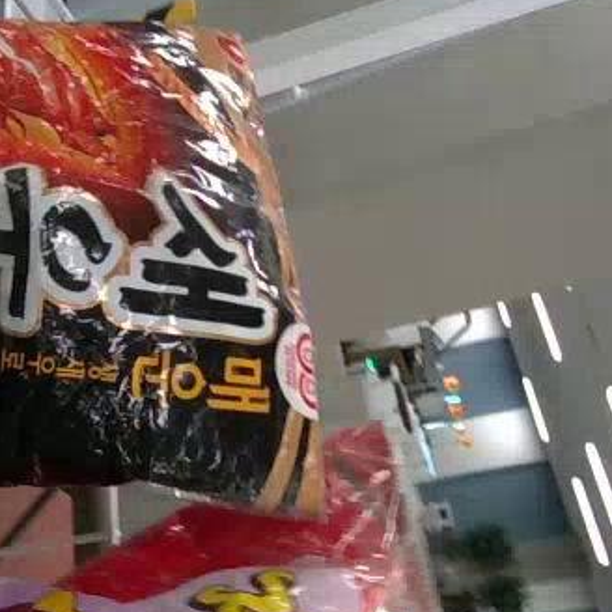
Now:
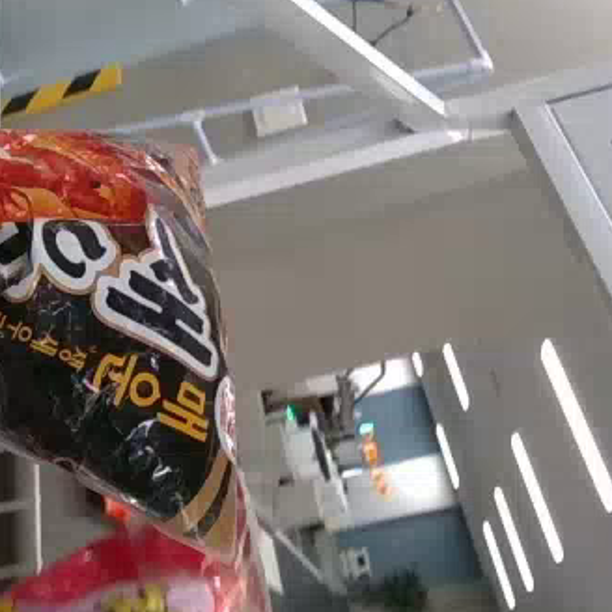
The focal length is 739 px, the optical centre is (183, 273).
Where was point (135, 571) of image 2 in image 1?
[245, 553]
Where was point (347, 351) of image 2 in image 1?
[440, 297]
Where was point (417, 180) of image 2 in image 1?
[523, 106]
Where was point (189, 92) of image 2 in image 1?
[268, 22]
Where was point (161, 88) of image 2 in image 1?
[237, 19]
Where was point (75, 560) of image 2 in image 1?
[161, 537]
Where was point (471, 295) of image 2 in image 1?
[580, 234]
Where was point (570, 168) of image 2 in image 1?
out of view
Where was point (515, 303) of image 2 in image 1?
out of view
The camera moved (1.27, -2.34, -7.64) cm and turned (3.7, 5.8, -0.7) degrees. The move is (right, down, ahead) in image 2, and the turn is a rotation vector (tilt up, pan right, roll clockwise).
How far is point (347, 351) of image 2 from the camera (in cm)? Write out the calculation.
In image 1: (440, 297)
Lens distortion: small
Without the rotation = (440, 297) rotated by (-3.7, -5.8, 0.7) degrees = (359, 346)
Parallax in x = 359 - 347 = 12 px
Pixels from centre = 359 - 183 = 176 px
Depth = (focal length * move right - pixels from centre * move ahead) / parallax = (739 * 1.27 - 176 * (-7.64)) / 12 = (938.53 - (-1344.64)) / 12 = 2283.17 / 12 = 190.3 cm
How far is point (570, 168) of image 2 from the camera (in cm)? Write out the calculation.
In image 1: out of view, so can't triangulate
Depth by eye: about 31.4 cm
